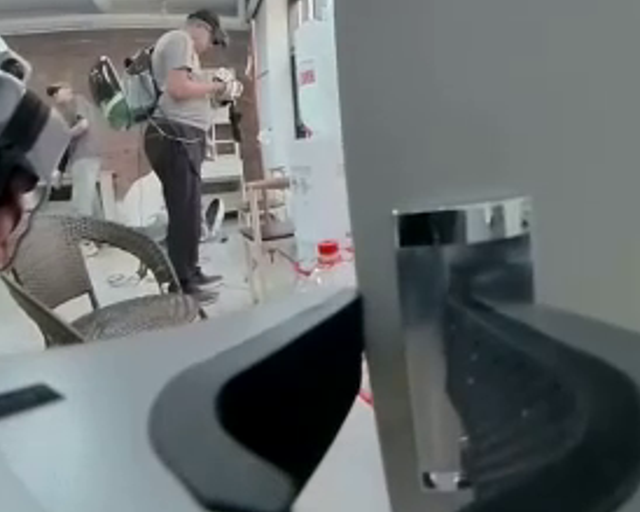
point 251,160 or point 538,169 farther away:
point 251,160
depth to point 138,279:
291.4 centimetres
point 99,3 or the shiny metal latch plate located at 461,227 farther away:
point 99,3
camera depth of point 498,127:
8.8 centimetres
